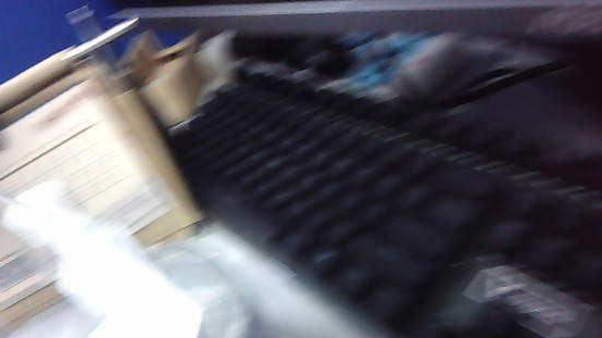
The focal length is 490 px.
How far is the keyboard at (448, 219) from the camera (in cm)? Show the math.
True span ≈ 12.4 cm
Endpoints: (369, 324), (511, 137)
Apparent span = √((511 − 369)² + (324 − 137)²) = 235 px
Distance from the camera = focal length × true span ÷ apparent span = 490 × 12.4 ÷ 235 = 25.9 cm
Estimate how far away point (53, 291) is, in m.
0.390
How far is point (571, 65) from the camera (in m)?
0.272
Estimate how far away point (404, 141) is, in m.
0.303
